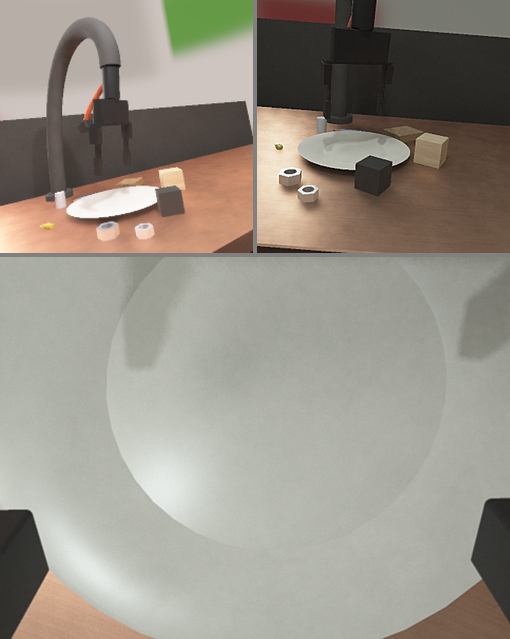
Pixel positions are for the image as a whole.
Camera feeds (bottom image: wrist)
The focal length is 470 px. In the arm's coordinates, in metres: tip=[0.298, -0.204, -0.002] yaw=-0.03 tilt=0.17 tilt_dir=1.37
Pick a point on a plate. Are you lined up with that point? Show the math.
Plate: at (256, 435)
Where the gripper would land: (250, 437)
Gap right in the picture ≈ 0.003 m
Gap up in the picture ≈ 0.001 m
Picture right, in the arm's axes = (cos(yaw), sin(yaw)) = (cos(-0.03), sin(-0.03)) = (1.000, -0.030)
Picture up, in the arm's axes = (-sin(yaw), cos(yaw)) = (0.030, 1.000)
Move = gap right × picture right + gap up × picture up = 0.003 × (1.000, -0.030) + 0.001 × (0.030, 1.000) = (0.003, 0.001) m
Target = tip + move = (0.298, -0.204) + (0.003, 0.001) = (0.301, -0.203) m
Distance to move = √(0.003² + 0.001²) = 0.003 m
Lined up (within 0.02 m)? 0.003 < 0.02, so yes
